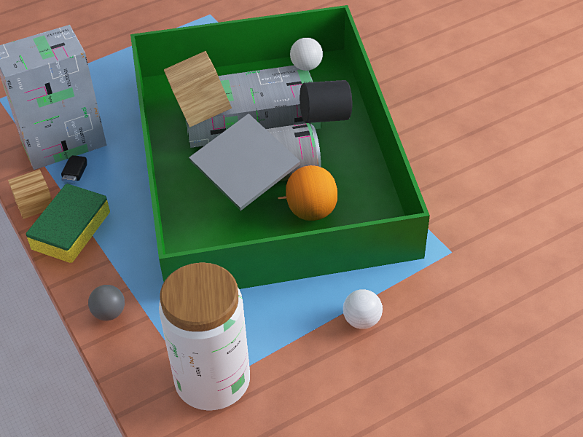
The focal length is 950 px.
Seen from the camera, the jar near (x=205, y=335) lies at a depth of 879 millimetres.
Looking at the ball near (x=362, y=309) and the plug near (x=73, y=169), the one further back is the plug.
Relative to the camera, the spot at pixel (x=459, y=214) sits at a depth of 1153 millimetres.
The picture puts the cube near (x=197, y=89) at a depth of 1163 millimetres.
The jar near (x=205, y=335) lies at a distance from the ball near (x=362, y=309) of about 205 millimetres.
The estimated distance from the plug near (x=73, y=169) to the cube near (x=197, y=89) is 191 millimetres.
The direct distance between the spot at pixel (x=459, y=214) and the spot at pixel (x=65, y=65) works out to 505 millimetres.
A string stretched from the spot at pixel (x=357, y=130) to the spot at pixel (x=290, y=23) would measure 188 millimetres.
